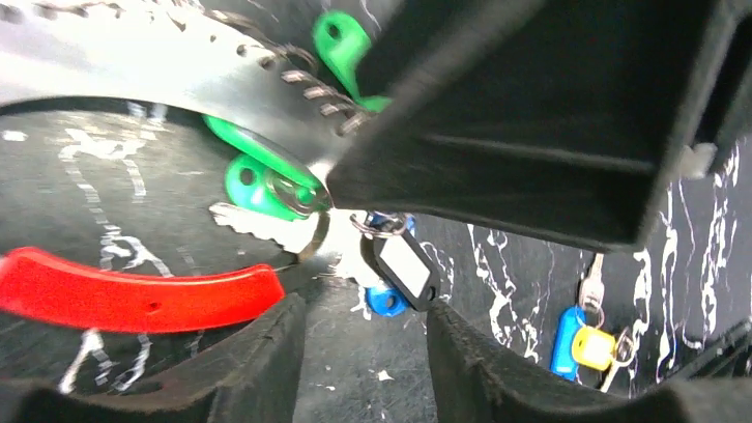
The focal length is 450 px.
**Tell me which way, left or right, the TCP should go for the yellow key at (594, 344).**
right

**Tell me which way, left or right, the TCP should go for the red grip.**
left

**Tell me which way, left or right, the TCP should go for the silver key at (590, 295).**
right

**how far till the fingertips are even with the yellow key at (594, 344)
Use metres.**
about 0.047 meters

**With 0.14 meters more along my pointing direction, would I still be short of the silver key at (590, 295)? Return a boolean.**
false

